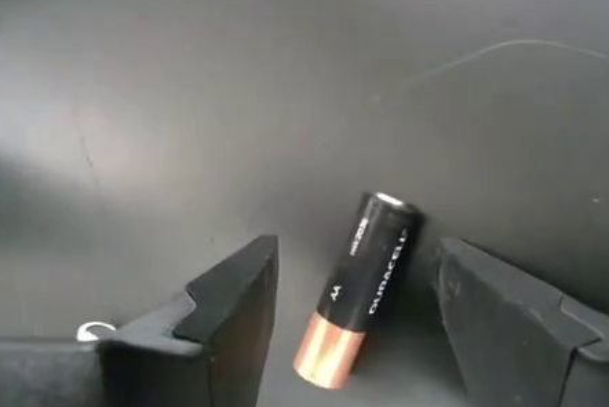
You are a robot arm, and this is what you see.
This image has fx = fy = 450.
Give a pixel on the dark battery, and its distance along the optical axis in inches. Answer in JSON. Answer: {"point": [365, 289], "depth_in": 4.3}
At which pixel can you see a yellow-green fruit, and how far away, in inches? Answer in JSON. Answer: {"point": null, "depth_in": null}
